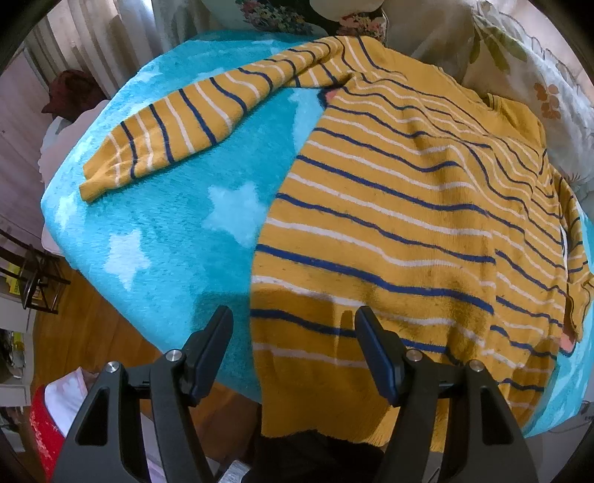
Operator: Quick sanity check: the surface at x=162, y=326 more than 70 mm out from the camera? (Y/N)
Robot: Y
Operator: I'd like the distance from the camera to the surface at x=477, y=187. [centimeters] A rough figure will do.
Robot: approximately 17 cm
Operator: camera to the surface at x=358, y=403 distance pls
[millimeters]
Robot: approximately 114 mm
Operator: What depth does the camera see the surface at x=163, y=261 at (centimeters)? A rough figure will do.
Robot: approximately 16 cm
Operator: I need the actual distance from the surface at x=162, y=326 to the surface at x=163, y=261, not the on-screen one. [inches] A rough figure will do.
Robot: approximately 2 in
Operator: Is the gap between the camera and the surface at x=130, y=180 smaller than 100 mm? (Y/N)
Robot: N
